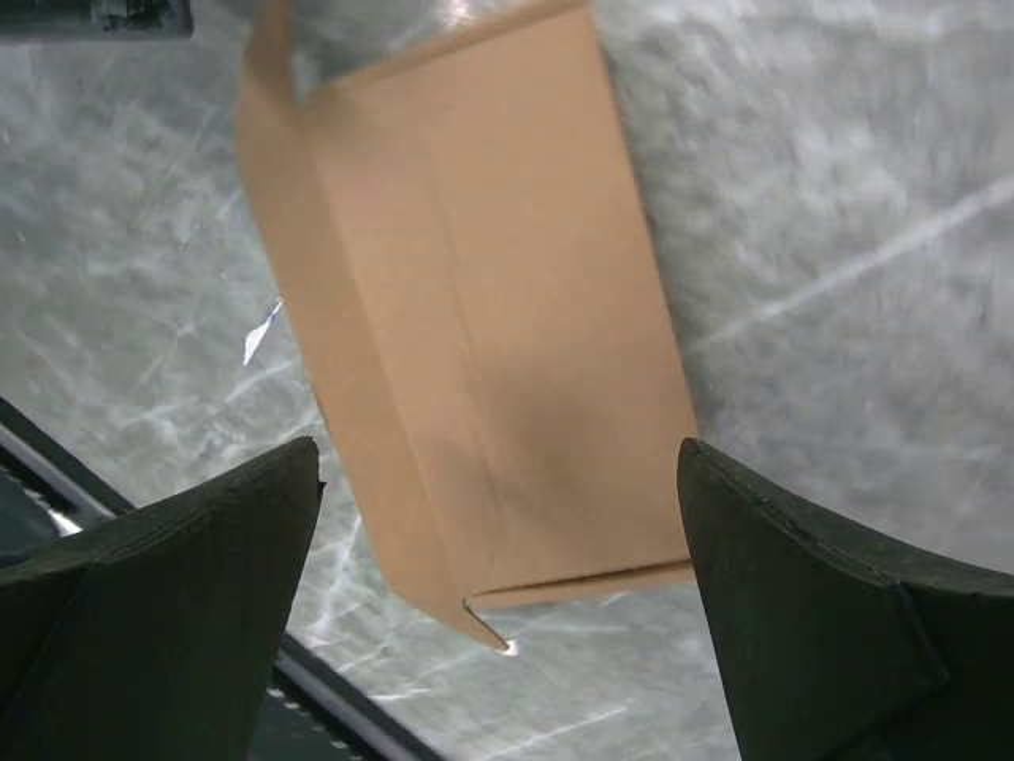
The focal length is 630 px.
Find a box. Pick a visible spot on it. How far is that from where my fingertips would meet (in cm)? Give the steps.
Where the fingertips would meet: pixel (496, 454), depth ~ 14.9 cm
Box: pixel (449, 214), depth ~ 19.0 cm
Ahead = object depth - fingertip depth = 19.0 - 14.9 = 4.1 cm
Right of the fingertips ~ -1.6 cm
Down from the fingertips ~ -6.8 cm
Straight-line distance = sqrt(ahead**2 + right**2 + down**2) = sqrt(4.1**2 + (-1.6)**2 + (-6.8)**2) = 8.1 cm
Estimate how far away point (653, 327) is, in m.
0.19
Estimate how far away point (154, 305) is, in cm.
28.2
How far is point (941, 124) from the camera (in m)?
0.20
